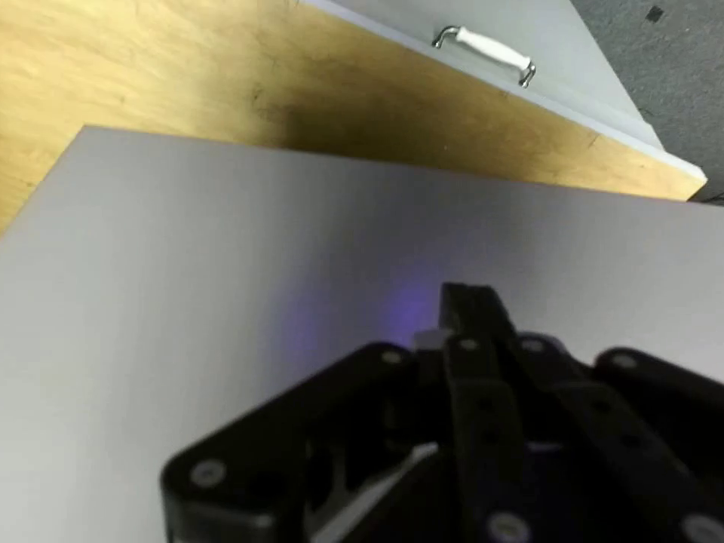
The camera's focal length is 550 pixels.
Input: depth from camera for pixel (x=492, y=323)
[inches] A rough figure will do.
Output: Its depth is about 6 in.
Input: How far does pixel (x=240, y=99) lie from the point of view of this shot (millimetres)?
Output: Around 604 mm.
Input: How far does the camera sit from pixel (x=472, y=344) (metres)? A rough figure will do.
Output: Pixel (x=472, y=344) sits about 0.13 m away.
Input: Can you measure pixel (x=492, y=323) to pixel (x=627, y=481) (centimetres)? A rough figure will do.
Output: roughly 7 cm
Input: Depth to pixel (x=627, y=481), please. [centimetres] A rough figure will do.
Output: I'd estimate 8 cm.
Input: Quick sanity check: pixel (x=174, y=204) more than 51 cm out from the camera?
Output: No.
